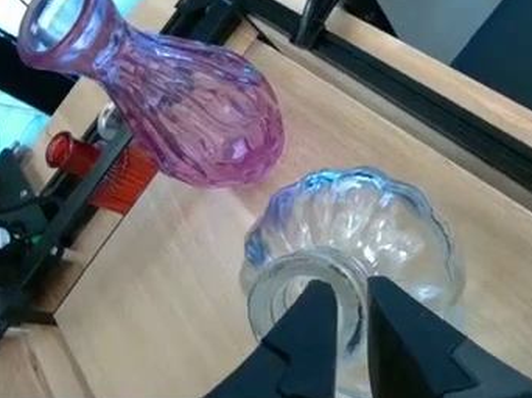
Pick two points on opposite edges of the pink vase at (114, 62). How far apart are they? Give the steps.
Actual span ~ 11.0 cm
Endpoints: (27, 11), (278, 158)
Apparent span = sqrt((278 - 27)**2 + (158 - 11)**2) = 291 px
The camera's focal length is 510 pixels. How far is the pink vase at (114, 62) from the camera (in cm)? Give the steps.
Distance from the camera = focal length * actual span / apparent span = 510 * 11.0 / 291 = 19.3 cm
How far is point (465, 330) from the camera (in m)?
0.18
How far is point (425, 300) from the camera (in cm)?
13.6
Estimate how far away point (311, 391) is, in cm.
6.1
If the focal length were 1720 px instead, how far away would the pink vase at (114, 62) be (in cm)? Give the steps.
Distance from the camera = focal length * actual span / apparent span = 1720 * 11.0 / 291 = 65.0 cm
